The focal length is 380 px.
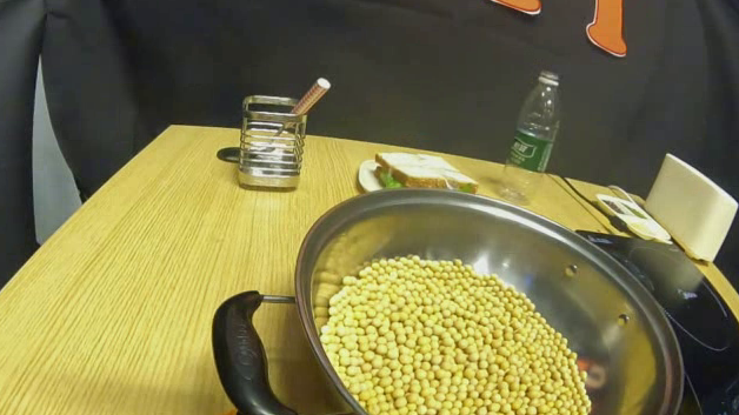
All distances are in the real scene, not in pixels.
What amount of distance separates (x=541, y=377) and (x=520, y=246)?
0.144m

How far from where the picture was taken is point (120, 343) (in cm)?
17.7

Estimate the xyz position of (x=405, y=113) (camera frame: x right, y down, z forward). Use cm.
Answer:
(7.9, -20.8, 72.5)

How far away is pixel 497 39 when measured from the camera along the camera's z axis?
65.4 cm

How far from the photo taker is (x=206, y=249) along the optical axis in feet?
0.946

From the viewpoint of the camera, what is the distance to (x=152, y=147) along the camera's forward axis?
46.0 cm

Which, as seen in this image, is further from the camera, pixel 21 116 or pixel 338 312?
pixel 21 116

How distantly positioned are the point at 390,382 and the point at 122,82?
783mm

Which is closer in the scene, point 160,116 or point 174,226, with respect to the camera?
point 174,226

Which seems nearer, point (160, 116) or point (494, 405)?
point (494, 405)

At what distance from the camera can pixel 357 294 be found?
26.6 centimetres

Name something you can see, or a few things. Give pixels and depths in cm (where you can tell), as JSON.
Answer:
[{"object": "sandwich", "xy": [421, 173], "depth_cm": 44.5}, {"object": "black cooktop", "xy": [710, 342]}, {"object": "pot", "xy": [627, 319]}, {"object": "wire holder", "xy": [271, 142]}, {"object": "white box", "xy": [692, 207]}, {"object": "bottle", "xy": [533, 131], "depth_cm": 49.9}]

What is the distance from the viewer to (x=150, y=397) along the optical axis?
0.152 metres

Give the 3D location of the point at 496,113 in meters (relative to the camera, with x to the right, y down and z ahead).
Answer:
(0.275, -0.218, 0.737)

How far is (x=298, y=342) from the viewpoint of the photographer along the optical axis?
223 mm

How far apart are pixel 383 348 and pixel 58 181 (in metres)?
0.722

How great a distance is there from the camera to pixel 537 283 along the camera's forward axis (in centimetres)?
31.8

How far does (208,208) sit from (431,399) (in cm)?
28.2
